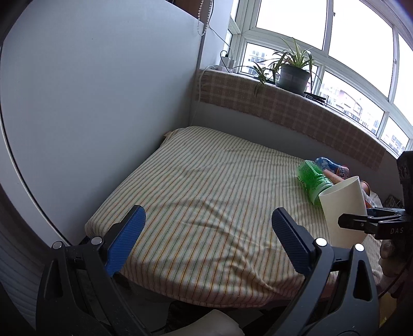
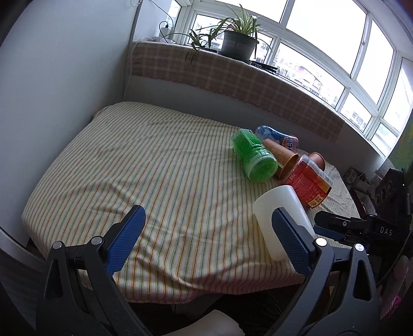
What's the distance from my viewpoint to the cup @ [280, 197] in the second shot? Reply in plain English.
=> Somewhere near 20.2 centimeters.
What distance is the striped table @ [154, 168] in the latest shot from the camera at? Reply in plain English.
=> Maybe 26.2 centimeters.
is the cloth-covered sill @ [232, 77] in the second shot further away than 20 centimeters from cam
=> Yes.
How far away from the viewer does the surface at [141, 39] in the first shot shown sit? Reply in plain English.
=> About 24.3 centimeters from the camera.
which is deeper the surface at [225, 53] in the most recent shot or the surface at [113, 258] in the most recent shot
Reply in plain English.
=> Farther: the surface at [225, 53] in the most recent shot
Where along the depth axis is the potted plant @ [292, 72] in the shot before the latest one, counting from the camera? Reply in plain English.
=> Roughly 50.4 centimeters.
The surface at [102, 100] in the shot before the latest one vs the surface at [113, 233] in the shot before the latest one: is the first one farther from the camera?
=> Yes.
